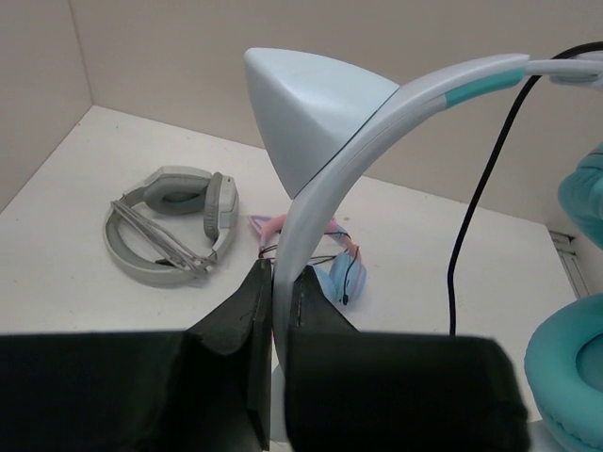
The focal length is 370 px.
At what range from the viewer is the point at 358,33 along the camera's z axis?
61.4 centimetres

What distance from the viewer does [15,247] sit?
0.55 metres

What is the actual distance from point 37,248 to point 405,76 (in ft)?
2.21

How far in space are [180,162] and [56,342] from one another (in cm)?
75.5

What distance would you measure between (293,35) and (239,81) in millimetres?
139

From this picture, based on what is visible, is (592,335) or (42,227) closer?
(592,335)

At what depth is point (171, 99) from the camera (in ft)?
2.47

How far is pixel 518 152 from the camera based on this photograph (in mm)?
760

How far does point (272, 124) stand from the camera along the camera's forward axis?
121mm

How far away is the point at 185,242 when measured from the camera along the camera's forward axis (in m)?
0.63

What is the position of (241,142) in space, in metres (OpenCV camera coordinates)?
(-0.132, -0.192, 0.819)

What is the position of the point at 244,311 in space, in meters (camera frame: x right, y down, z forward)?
(-0.014, 0.020, 0.092)

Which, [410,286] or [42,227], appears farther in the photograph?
[410,286]

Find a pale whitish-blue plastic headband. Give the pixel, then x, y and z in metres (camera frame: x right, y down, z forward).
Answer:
(377, 117), at (0.022, -0.033, 0.109)

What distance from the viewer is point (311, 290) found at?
108 mm

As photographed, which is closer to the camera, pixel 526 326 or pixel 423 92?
pixel 423 92

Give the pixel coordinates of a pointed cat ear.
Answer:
(306, 94)

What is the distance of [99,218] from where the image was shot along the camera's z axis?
618mm

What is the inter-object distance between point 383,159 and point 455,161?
0.15 meters
